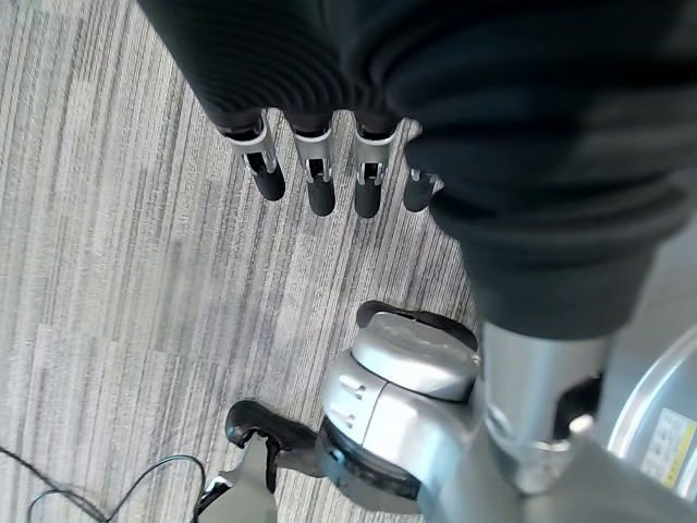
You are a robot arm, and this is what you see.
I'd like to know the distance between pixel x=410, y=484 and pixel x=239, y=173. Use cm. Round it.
Somewhere around 46 cm.
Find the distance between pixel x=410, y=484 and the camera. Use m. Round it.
About 0.18 m from the camera.
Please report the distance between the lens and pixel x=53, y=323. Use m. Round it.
0.52 m.
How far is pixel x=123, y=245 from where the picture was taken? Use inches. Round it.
Roughly 20 in.
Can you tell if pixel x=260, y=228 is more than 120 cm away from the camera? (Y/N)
N
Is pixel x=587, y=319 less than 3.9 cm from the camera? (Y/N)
N
